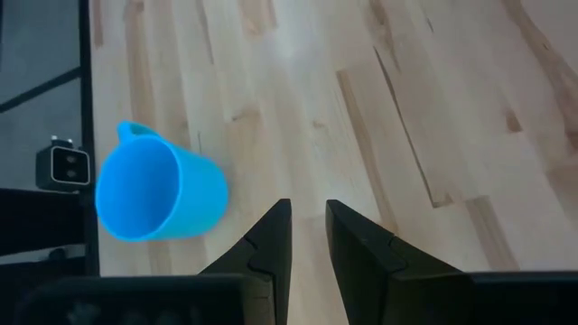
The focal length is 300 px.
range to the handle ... 0.27 m
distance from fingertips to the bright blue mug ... 0.24 m
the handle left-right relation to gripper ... Left
